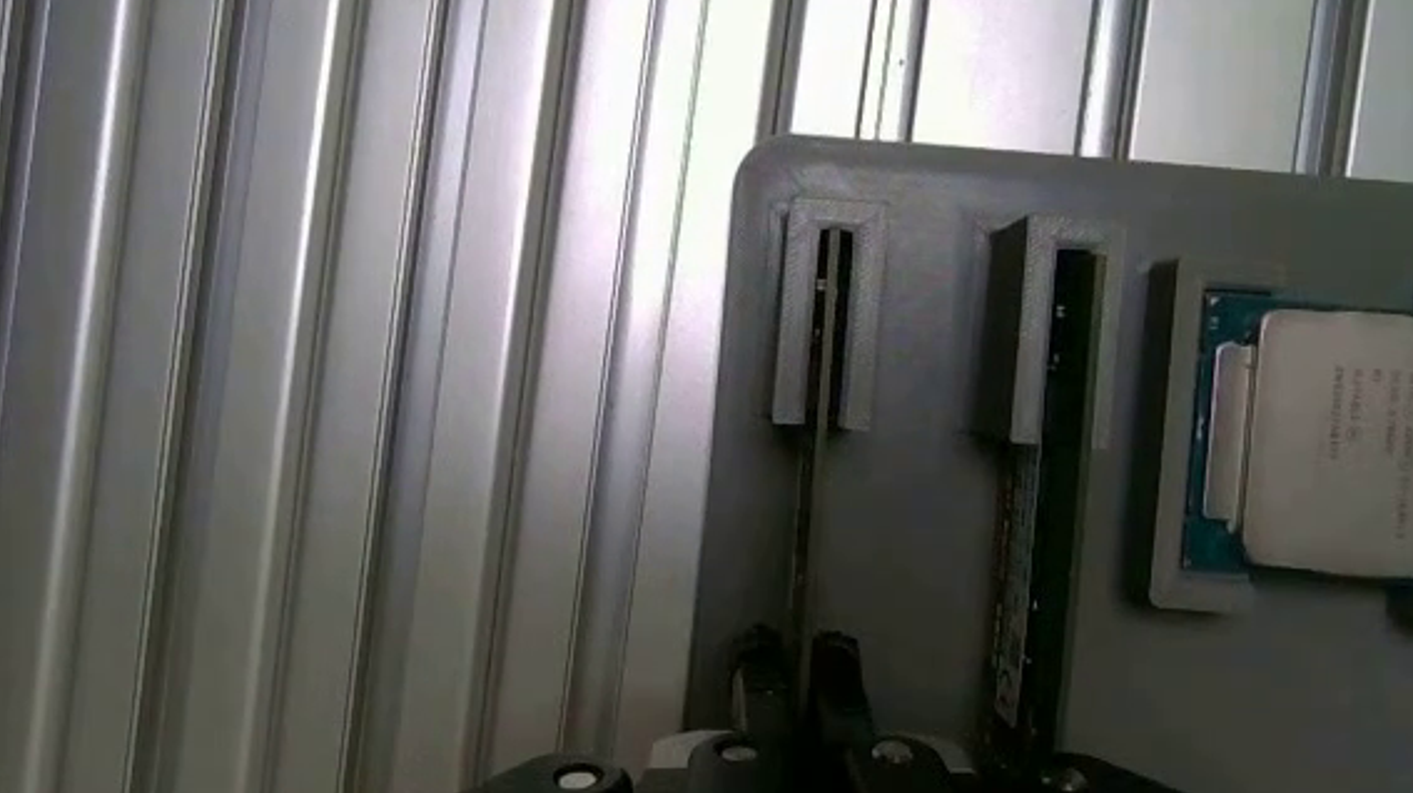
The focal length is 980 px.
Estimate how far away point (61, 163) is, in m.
0.182
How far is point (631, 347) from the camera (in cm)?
18.1
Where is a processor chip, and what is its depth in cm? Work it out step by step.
Position in the image: (1369, 405)
Opposite edges: (1356, 574), (1377, 313)
Apparent size = sqrt((1377 - 1356)**2 + (574 - 313)**2) = 262 px
Physical size ~ 4.2 cm
Distance = focal length * physical size / apparent size = 980 * 4.2 / 262 = 15.7 cm
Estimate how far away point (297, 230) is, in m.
0.181
